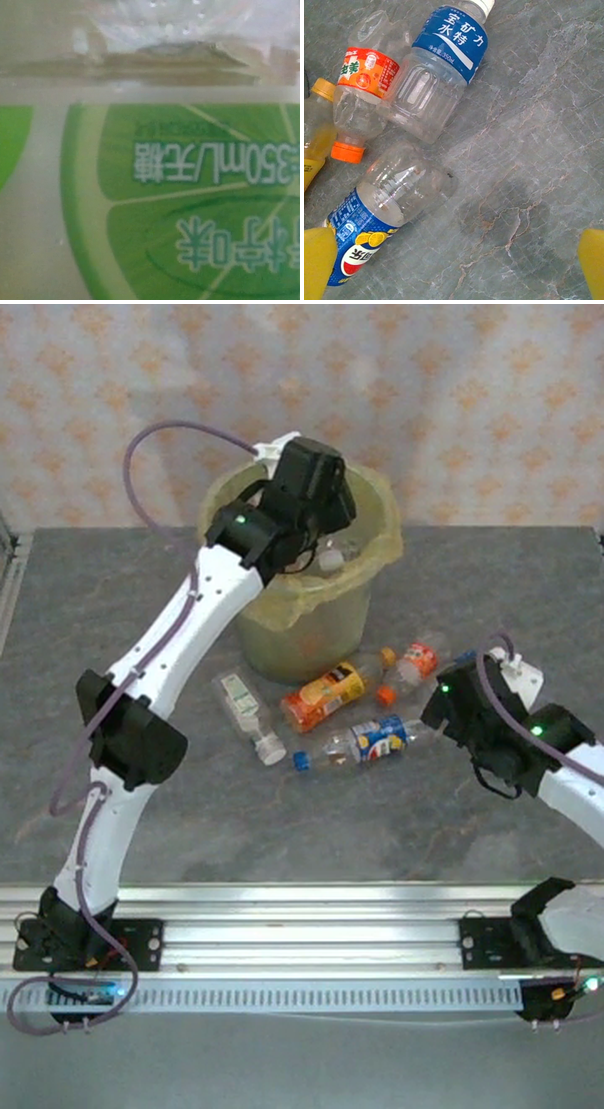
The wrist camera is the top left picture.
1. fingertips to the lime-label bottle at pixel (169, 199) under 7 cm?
Yes.
